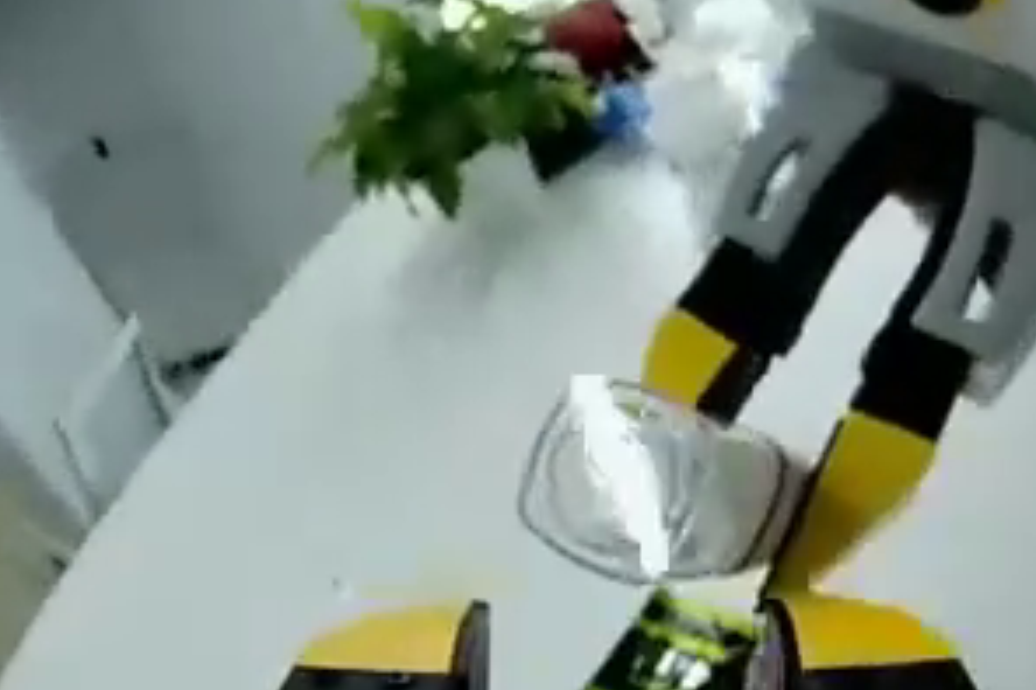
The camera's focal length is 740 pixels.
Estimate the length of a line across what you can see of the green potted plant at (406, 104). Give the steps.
Physical size ≈ 34.5 cm
Edge pixels: (332, 160), (529, 14)
Size in pixels = sqrt((529 - 332)^2 + (160 - 14)^2) = 245 px
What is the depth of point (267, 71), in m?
2.401
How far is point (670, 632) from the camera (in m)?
0.414
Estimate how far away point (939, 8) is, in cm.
14.5
